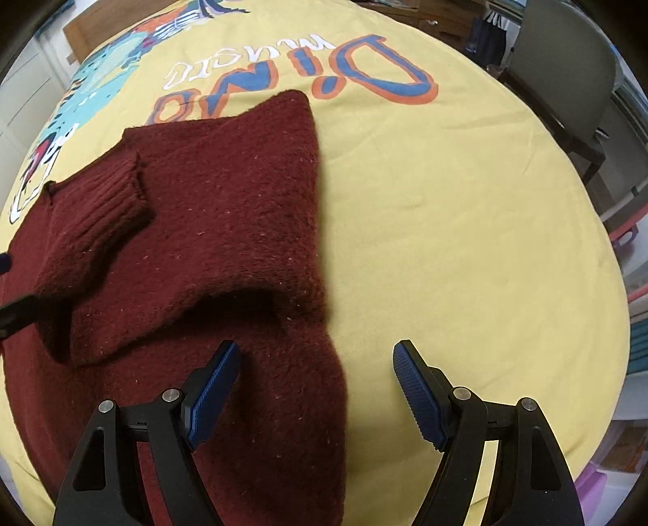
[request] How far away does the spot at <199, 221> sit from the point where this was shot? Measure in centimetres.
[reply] Looks like 13.8 cm.
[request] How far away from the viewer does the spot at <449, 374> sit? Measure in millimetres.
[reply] 126 mm.
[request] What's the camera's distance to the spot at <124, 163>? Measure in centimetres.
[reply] I'd estimate 16.1 cm.
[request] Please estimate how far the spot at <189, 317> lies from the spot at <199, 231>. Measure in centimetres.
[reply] Roughly 5.1 cm.
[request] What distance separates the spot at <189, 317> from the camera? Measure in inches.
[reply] The spot at <189, 317> sits about 5.2 in away.
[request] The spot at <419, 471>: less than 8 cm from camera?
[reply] nope
